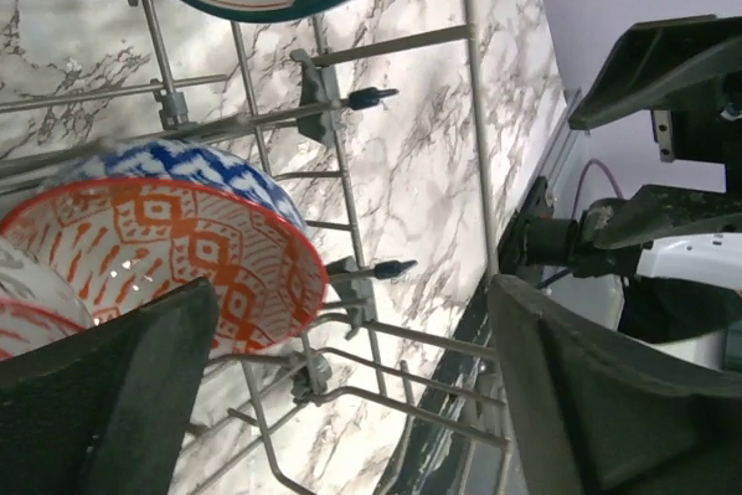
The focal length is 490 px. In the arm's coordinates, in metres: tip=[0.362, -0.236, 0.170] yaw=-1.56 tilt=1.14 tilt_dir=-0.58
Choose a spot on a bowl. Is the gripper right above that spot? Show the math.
Bowl: pixel (27, 309)
Where the gripper would land: (122, 258)
Gap right in the image ≈ -0.073 m
Gap up in the image ≈ -0.001 m
Image right, in the arm's axes = (cos(yaw), sin(yaw)) = (cos(-1.56), sin(-1.56)) = (0.011, -1.000)
Image up, in the arm's axes = (-sin(yaw), cos(yaw)) = (1.000, 0.011)
Move = gap right × image right + gap up × image up = -0.073 × (0.011, -1.000) + (-0.001) × (1.000, 0.011) = (-0.002, 0.073) m
New position = tip + move = (0.362, -0.236) + (-0.002, 0.073) = (0.360, -0.163) m
Length of the move = √((-0.002)² + 0.073²) = 0.073 m
Lined up (within 0.02 m)? 0.073 ≥ 0.02, so no
